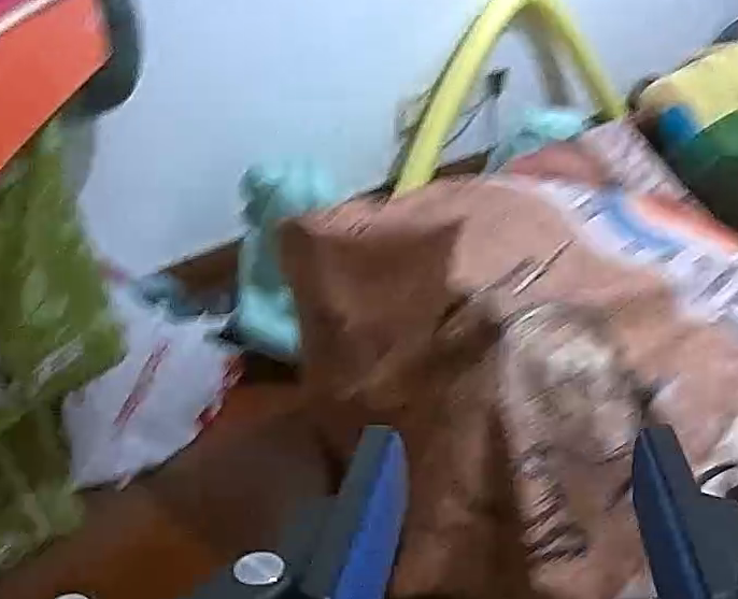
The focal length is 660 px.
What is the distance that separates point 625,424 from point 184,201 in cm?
96.3

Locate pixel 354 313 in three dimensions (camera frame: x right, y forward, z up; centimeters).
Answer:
(-1.4, 62.7, -1.3)

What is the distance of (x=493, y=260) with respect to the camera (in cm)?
54.8

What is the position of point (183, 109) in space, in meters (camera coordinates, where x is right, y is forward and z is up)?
(-0.339, 1.108, 0.326)

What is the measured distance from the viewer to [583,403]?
0.472 m

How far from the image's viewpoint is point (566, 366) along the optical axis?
0.481m

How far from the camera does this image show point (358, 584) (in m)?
0.096

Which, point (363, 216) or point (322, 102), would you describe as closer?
point (363, 216)

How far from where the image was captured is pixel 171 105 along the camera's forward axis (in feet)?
3.578

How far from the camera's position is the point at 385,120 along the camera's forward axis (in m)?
1.389

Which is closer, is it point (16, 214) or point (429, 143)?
point (16, 214)

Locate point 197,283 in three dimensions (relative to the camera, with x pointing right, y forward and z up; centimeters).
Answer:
(-34.6, 129.7, 3.0)

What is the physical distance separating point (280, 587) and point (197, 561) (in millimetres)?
891

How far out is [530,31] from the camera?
1.483 metres

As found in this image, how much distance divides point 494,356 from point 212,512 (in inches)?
24.84

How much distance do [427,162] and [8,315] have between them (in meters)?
0.971

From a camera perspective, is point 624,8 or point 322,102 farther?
point 624,8

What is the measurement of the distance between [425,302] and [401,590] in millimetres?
247

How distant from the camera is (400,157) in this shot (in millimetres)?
1471

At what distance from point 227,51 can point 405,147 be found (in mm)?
513

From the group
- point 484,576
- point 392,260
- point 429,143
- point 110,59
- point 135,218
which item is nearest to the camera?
point 484,576

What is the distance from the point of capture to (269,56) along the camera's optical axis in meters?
1.148

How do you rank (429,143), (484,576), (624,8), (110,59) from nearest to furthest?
1. (484,576)
2. (110,59)
3. (429,143)
4. (624,8)
